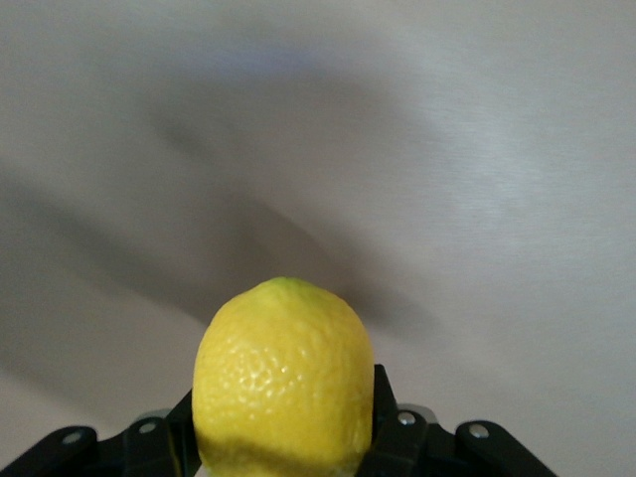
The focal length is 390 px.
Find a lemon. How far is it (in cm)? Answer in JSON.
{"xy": [283, 383], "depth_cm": 10.4}
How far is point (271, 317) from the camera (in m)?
0.115
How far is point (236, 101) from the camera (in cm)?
17.0
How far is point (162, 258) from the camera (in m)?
0.197
